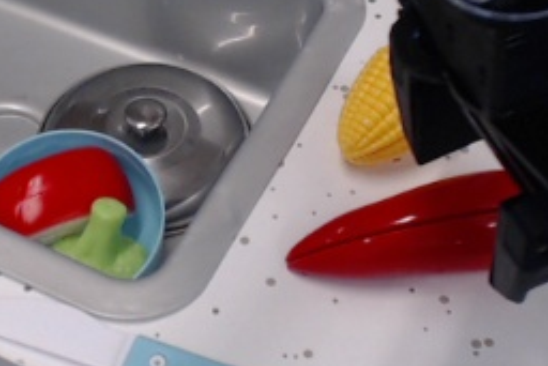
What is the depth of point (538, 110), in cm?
33.1
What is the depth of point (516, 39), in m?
0.30
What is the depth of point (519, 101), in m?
0.33
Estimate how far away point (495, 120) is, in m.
0.33
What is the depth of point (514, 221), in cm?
33.1
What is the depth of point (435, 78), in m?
0.38
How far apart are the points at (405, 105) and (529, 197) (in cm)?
6.3
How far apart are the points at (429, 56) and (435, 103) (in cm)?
2.3
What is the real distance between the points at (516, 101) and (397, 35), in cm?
5.5
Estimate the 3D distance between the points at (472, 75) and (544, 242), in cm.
4.6
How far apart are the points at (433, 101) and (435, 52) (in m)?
0.02
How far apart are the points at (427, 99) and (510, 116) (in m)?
0.06
